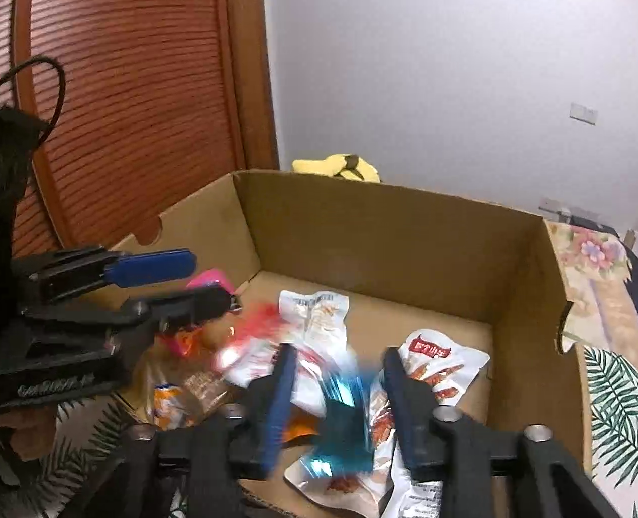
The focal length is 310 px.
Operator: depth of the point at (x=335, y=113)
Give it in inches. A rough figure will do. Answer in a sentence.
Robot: The point at (x=335, y=113) has a depth from the camera of 73 in.
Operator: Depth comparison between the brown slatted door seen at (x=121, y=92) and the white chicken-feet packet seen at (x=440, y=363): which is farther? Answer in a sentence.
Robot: Between the brown slatted door seen at (x=121, y=92) and the white chicken-feet packet seen at (x=440, y=363), the greater distance from the camera belongs to the brown slatted door.
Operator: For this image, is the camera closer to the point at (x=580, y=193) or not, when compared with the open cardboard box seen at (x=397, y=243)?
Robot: Nope.
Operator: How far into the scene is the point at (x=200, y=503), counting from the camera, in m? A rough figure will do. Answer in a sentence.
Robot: The depth of the point at (x=200, y=503) is 0.04 m.
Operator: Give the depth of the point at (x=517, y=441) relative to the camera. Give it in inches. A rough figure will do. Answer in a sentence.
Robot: The point at (x=517, y=441) sits 2 in from the camera.
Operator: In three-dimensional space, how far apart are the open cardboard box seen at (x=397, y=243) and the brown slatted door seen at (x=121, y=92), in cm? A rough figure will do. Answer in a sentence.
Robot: The direct distance between the open cardboard box seen at (x=397, y=243) and the brown slatted door seen at (x=121, y=92) works out to 82 cm.
